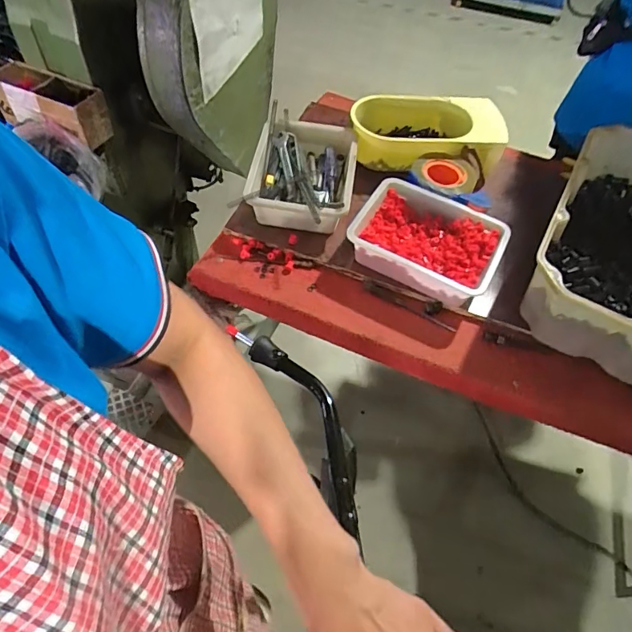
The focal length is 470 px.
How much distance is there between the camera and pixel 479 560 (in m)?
1.333

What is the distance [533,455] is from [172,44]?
1.439m

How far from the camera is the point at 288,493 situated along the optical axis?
34.6 centimetres

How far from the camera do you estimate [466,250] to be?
2.571 feet

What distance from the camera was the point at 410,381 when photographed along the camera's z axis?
59.14 inches

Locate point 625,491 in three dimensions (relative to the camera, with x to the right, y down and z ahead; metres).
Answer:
(0.927, 0.525, 1.408)

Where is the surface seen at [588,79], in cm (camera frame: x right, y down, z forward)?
(58.0, -50.5, 100.0)

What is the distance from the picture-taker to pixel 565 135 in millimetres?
1102

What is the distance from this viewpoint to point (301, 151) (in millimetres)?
920

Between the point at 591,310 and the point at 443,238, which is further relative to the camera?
the point at 443,238

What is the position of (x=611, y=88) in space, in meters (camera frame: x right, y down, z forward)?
(0.614, -0.472, 0.976)

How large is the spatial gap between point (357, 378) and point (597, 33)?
105.9cm

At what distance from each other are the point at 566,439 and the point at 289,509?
4.586 ft

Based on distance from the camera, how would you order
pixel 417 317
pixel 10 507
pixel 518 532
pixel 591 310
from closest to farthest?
pixel 10 507 < pixel 591 310 < pixel 417 317 < pixel 518 532

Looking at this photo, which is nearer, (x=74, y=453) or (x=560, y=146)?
(x=74, y=453)

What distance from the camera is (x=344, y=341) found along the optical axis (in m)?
0.770

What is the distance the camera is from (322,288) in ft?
2.598

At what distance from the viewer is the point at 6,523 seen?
0.548 feet

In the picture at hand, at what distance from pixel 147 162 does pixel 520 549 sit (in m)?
1.490

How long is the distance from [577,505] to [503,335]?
0.921m

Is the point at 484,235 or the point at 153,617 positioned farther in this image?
the point at 484,235

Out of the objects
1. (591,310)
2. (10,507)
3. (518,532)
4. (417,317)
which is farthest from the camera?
(518,532)

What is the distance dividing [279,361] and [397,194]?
45.9cm
